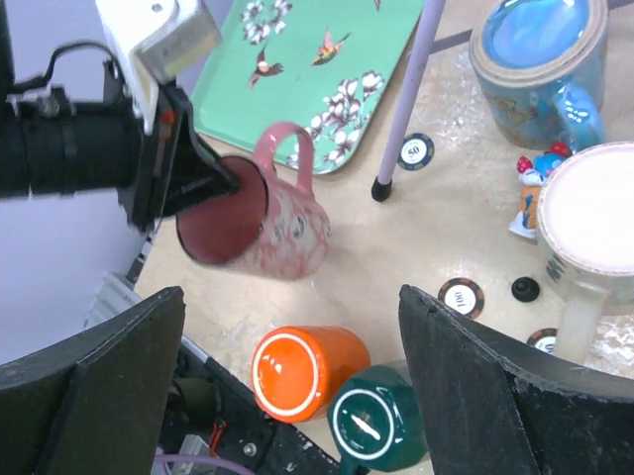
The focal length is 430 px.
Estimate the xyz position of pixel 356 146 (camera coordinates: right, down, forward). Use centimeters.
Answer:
(4.1, -9.8, 47.2)

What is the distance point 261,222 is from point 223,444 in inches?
11.66

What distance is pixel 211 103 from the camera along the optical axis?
0.628 metres

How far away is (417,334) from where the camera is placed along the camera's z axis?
0.134 m

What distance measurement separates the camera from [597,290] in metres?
0.253

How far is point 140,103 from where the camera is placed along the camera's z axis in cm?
23.6

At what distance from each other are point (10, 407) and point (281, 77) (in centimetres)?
55.5

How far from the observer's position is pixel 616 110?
1.198 ft

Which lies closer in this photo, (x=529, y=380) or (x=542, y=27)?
(x=529, y=380)

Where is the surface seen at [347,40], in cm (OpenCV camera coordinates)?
(3.5, -23.8, 52.1)

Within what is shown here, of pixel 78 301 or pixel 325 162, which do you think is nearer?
pixel 325 162

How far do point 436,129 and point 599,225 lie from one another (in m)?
0.234

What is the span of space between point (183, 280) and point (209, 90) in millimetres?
286

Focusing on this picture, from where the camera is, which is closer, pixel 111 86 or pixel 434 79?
pixel 111 86

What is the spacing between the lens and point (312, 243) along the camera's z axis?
0.379 m

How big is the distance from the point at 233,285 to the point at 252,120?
22.3 cm

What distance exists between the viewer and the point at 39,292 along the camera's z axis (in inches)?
23.47

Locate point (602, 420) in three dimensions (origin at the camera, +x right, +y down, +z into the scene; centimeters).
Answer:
(3.7, 2.4, 5.7)

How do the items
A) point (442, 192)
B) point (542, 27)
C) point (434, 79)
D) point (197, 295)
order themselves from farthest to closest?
point (197, 295), point (434, 79), point (442, 192), point (542, 27)

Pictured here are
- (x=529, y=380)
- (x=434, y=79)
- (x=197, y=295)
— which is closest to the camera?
(x=529, y=380)

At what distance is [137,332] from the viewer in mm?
107

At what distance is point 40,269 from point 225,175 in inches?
16.69

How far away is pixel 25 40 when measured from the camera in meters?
0.475
